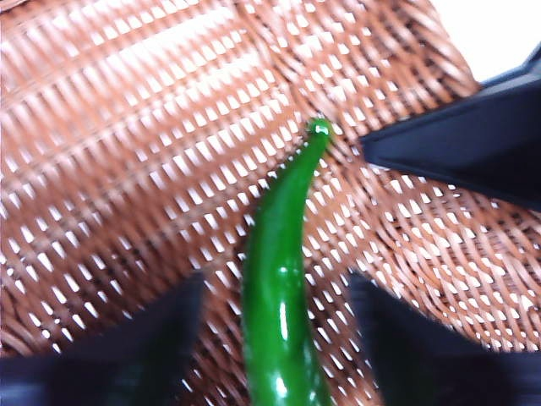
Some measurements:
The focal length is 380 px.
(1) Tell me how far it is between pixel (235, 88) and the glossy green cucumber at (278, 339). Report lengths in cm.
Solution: 6.9 centimetres
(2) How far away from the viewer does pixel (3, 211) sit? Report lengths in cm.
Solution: 9.4 centimetres
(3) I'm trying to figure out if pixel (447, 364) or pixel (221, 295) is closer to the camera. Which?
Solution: pixel (447, 364)
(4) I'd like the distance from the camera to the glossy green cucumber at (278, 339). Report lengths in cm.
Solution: 9.0 centimetres
